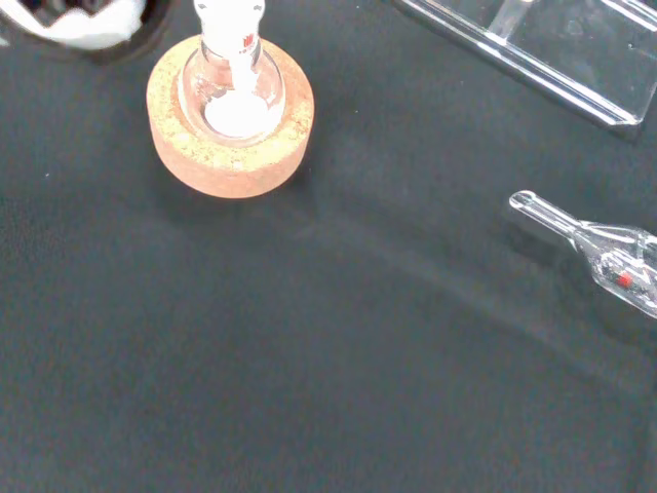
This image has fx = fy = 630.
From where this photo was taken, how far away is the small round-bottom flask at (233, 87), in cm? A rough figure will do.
28 cm

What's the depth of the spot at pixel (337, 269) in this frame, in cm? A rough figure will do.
31 cm

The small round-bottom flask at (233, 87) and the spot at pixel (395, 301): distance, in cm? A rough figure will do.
13 cm

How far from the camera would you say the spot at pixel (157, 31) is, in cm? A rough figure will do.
34 cm

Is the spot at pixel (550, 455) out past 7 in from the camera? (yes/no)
Yes

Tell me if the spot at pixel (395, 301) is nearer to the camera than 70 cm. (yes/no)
Yes

